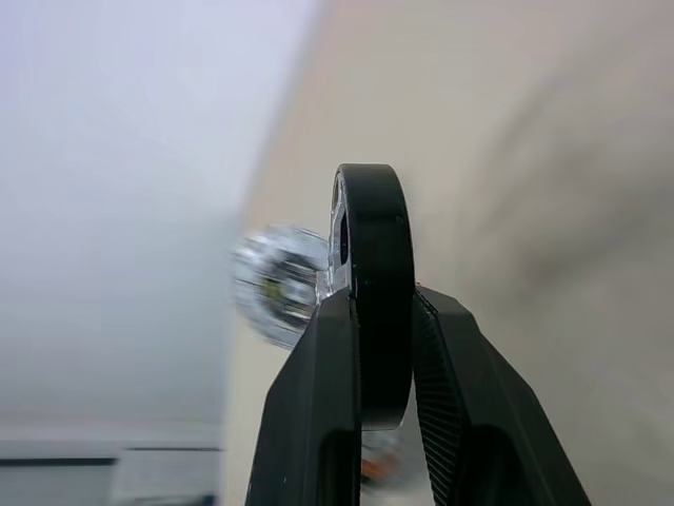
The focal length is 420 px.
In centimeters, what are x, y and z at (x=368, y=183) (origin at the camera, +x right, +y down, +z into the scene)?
(0.8, -1.7, 9.9)

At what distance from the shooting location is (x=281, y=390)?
0.220 feet

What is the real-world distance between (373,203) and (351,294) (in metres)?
0.02

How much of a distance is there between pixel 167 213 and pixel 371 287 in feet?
2.77

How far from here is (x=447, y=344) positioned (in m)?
0.07

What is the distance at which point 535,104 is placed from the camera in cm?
19.3

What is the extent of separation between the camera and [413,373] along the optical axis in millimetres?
86

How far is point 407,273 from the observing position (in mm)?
88

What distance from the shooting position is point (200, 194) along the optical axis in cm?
83.0

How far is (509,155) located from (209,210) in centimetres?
73.9

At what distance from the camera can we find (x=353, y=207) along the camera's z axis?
0.09 metres

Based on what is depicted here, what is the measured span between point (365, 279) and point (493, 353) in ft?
0.09

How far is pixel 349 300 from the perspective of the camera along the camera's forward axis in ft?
0.27

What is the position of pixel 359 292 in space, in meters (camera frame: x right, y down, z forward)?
(0.005, 0.008, 0.086)

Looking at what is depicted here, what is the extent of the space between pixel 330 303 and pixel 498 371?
32mm

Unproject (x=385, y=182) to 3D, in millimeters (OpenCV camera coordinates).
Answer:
(12, -17, 99)

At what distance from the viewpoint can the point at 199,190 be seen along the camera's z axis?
0.82 m
